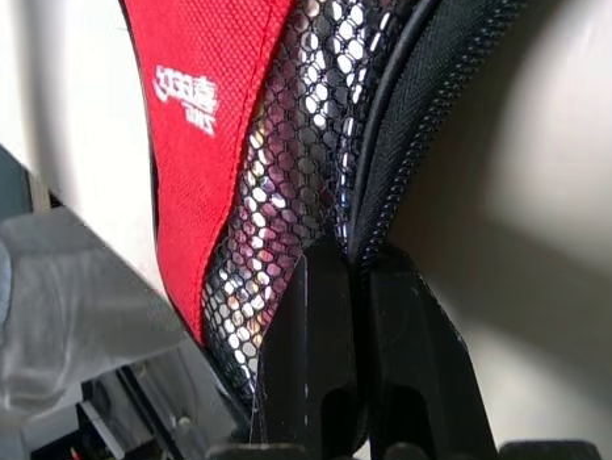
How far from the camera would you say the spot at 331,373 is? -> 0.082 metres
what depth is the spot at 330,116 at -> 0.115 metres
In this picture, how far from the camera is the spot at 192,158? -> 0.160 metres
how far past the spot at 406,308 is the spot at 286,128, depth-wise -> 0.031 metres
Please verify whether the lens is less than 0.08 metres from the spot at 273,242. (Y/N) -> N
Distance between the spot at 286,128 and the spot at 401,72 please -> 0.039 metres
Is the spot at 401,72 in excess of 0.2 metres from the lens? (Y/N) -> N
